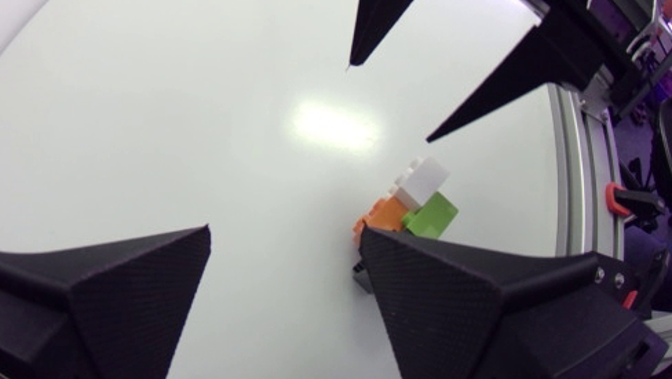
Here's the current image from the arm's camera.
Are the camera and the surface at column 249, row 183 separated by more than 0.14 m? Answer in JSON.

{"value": true}

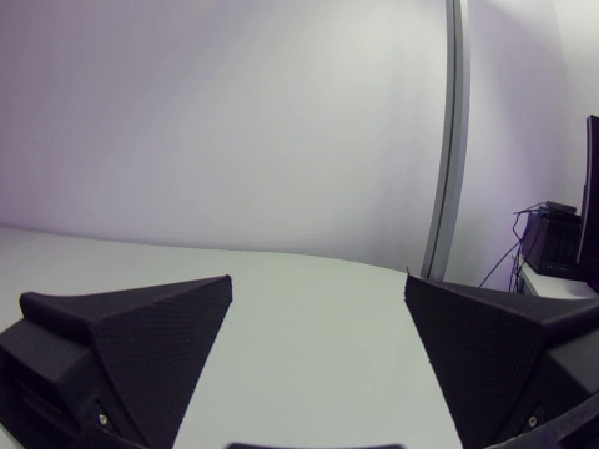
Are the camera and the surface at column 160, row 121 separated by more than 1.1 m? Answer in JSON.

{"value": false}

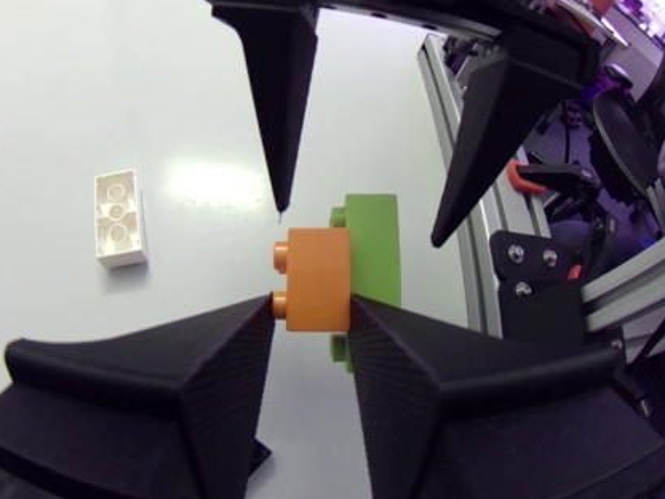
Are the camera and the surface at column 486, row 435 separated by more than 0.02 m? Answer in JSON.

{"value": true}

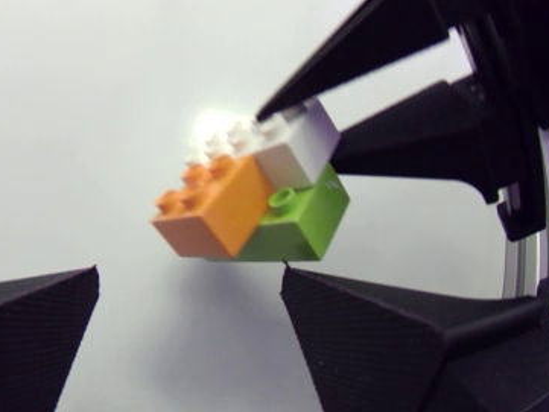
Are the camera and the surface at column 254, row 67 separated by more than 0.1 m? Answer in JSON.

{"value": true}

